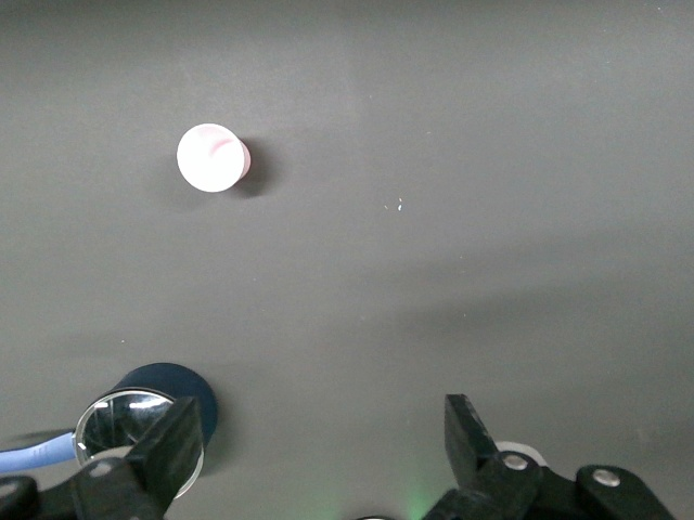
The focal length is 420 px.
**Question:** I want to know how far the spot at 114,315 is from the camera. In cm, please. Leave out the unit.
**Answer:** 60.2

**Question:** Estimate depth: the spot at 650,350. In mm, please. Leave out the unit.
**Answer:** 623

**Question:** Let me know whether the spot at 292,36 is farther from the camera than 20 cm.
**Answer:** yes

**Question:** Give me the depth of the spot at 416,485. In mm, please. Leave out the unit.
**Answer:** 672

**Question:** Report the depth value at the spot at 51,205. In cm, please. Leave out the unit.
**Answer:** 56.7

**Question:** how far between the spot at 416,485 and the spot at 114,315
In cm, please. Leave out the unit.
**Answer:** 53.4

